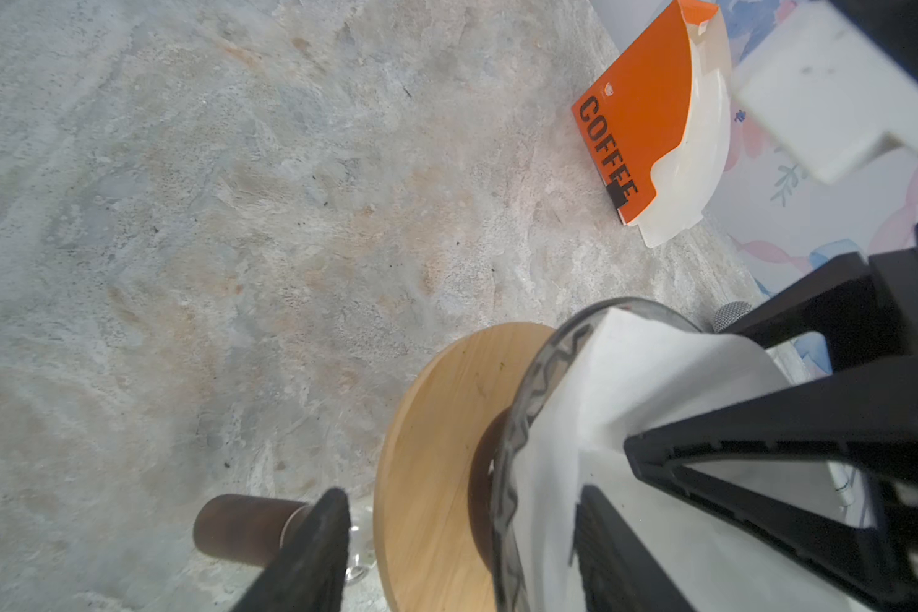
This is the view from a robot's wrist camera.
Question: how far left or right do the fingers have to go to be in line with the brown handle at (239, 528)
Answer in m.
Answer: left by 0.08 meters

Question: At which pixel can you see the round wooden collar, and how far away, in m?
Answer: (432, 468), 0.14 meters

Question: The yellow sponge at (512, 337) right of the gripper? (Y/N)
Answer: There isn't a yellow sponge in this view.

